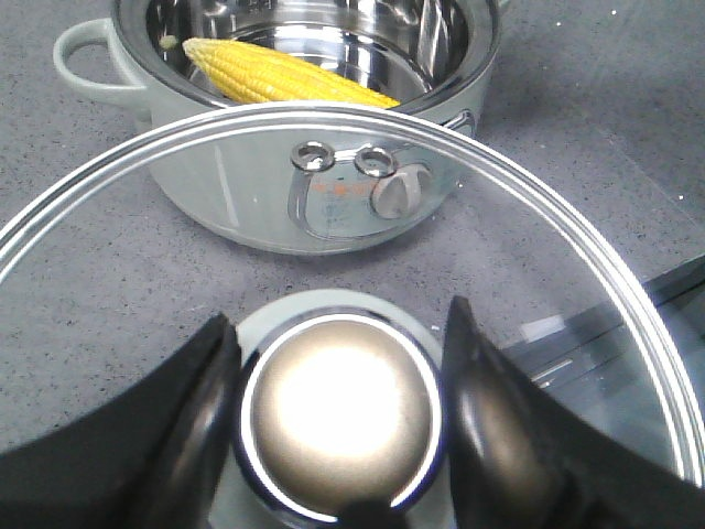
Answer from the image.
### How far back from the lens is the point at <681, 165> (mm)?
473

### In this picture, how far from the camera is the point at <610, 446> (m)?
0.076

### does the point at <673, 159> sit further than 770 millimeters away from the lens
nope

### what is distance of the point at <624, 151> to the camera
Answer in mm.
479

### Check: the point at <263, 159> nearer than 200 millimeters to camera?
nope

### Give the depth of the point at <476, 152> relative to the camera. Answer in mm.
199

